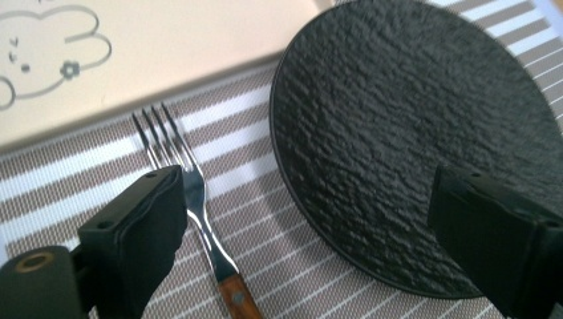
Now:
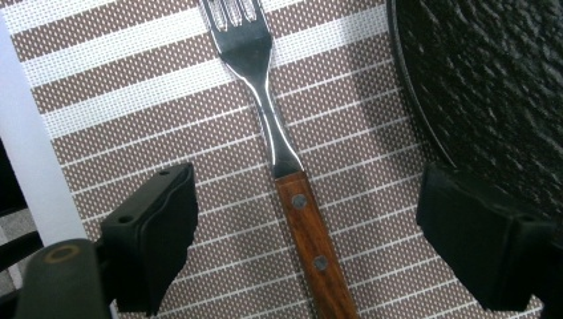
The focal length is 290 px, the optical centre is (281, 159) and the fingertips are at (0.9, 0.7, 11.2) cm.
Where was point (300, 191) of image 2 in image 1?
[238, 288]
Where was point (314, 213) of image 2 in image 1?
[251, 305]
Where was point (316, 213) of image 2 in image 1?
[253, 305]
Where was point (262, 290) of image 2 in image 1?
out of view
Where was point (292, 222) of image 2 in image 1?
[235, 316]
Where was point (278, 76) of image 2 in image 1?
[212, 206]
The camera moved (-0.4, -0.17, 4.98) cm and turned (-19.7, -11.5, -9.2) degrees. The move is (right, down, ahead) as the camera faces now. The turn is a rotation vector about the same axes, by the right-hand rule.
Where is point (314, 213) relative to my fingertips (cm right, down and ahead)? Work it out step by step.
In image 1: (251, 305)
Lens distortion: small, but the shift is too small to rely on once the turn is undone
Estimated depth ≈ 12.1 cm
Right of the camera = (x - centre x) · depth / focal length = (314 - 281) · 12.1 / 290 = 1.4 cm
Down from the camera = (y - centre y) · depth / focal length = (213 - 159) · 12.1 / 290 = 2.3 cm
Offset = (right, down, depth) - fingertips = (1.4, 2.3, 12.1) - (0.9, 0.7, 11.2) = (0.5, 1.6, 0.9) cm
Between the fingers? maybe
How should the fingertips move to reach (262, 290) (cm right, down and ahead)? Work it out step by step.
In image 1: out of view, so can't triangulate
Estimated depth ≈ 13.2 cm
Right of the camera = (x - centre x) · depth / focal length = (262 - 281) · 13.2 / 290 = -0.9 cm
Down from the camera = (y - centre y) · depth / focal length = (290 - 159) · 13.2 / 290 = 6.0 cm
Offset = (right, down, depth) - fingertips = (-0.9, 6.0, 13.2) - (0.9, 0.7, 11.2) = (-1.8, 5.3, 2.0) cm
Between the fingers? no
